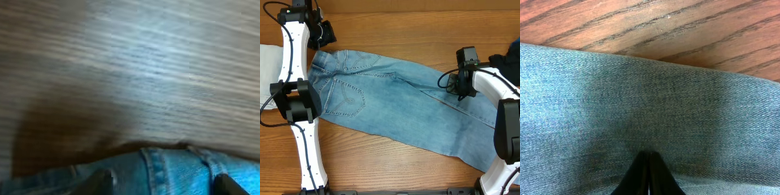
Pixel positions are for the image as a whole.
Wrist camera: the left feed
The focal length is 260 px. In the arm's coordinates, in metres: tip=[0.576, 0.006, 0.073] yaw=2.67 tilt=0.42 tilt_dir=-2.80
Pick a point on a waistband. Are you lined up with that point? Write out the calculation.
Waistband: at (171, 162)
Where the gripper would land: (127, 124)
Error right in the picture ≈ 0.019 m
Error up in the picture ≈ -0.014 m
Picture right, in the arm's axes = (cos(yaw), sin(yaw)) = (cos(2.67), sin(2.67)) = (-0.891, 0.454)
Picture up, in the arm's axes = (-sin(yaw), cos(yaw)) = (-0.454, -0.891)
Move = error right × picture right + error up × picture up = 0.019 × (-0.891, 0.454) + (-0.014) × (-0.454, -0.891) = (-0.011, 0.021) m
Goal = tip + move = (0.576, 0.006) + (-0.011, 0.021) = (0.565, 0.027) m
Distance to move = √((-0.011)² + 0.021²) = 0.024 m
Lined up (within 0.02 m)? 0.024 ≥ 0.02, so no
